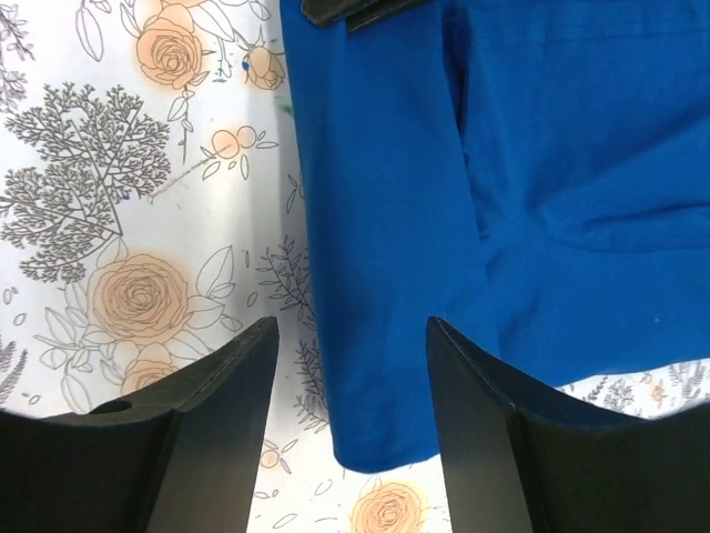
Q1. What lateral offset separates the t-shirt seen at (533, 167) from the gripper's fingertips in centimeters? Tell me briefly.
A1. Around 9.4 cm right.

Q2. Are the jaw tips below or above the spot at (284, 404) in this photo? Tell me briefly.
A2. In the photo, the jaw tips are above the spot at (284, 404).

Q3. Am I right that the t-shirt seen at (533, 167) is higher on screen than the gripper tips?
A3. Yes.

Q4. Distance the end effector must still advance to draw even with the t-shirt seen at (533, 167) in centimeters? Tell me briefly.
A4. The t-shirt seen at (533, 167): 10.7 cm.

